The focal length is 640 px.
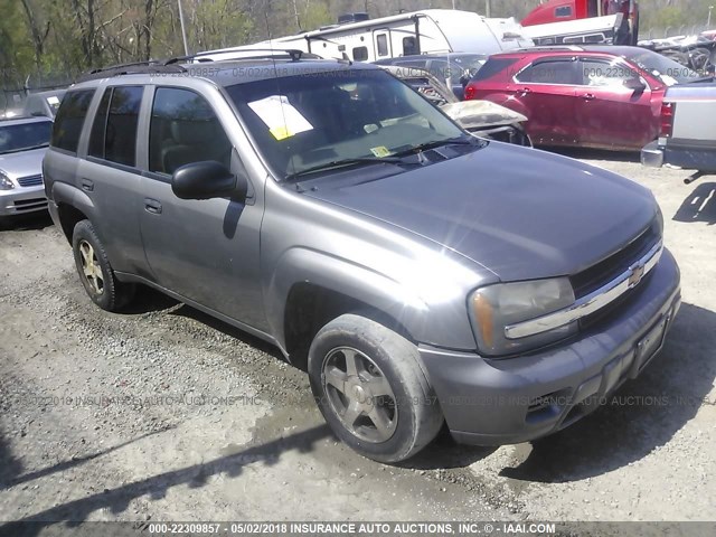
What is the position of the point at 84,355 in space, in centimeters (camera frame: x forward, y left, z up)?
(450, 191, -61)

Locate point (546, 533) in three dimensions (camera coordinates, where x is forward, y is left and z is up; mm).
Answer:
(2602, -762, -1070)

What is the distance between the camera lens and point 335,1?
53.8 m

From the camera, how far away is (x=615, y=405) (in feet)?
11.0

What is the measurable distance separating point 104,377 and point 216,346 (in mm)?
736

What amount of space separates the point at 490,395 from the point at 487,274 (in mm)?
475

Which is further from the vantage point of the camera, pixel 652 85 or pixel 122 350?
pixel 652 85

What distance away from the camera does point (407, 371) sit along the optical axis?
2.70 metres

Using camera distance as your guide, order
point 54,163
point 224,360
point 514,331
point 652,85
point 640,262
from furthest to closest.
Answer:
point 652,85 > point 54,163 > point 224,360 > point 640,262 > point 514,331

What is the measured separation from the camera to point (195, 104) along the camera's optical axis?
3680mm

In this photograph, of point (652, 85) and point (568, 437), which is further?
point (652, 85)

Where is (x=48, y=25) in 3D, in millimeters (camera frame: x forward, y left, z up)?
(33531, 16117, 12678)

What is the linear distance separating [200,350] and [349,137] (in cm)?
183

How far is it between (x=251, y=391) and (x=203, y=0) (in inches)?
1430

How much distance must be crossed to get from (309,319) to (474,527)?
4.18 ft

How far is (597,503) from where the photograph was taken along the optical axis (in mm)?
2723

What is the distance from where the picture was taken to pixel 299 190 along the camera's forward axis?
10.4 ft

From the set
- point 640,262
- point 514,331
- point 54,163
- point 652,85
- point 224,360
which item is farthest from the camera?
point 652,85

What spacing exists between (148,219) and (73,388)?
1.17 metres

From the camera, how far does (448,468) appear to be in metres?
3.03

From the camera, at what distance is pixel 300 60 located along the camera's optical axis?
4.29m

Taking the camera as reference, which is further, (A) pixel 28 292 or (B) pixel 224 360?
(A) pixel 28 292

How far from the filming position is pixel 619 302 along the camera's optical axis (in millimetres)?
2924
